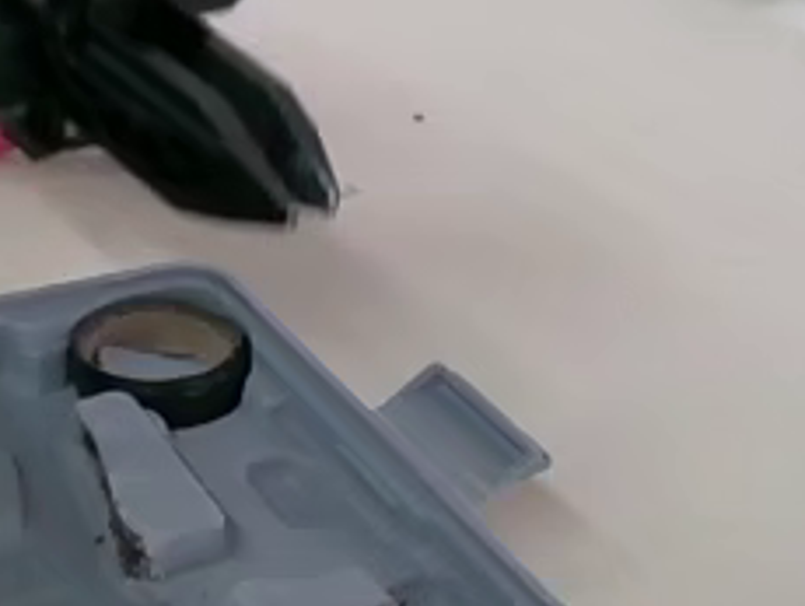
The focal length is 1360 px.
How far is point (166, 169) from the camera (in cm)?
31.9
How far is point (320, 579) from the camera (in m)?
0.270
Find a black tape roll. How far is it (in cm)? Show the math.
Location: (173, 355)
Opposite edges: (76, 326), (244, 387)
Size in pixels = √((244 − 76)² + (387 − 326)²) = 179 px
True size ≈ 4.2 cm
Depth = focal length × true size ÷ size in pixels = 1360 × 4.2 ÷ 179 = 31.9 cm
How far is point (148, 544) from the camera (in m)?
0.280
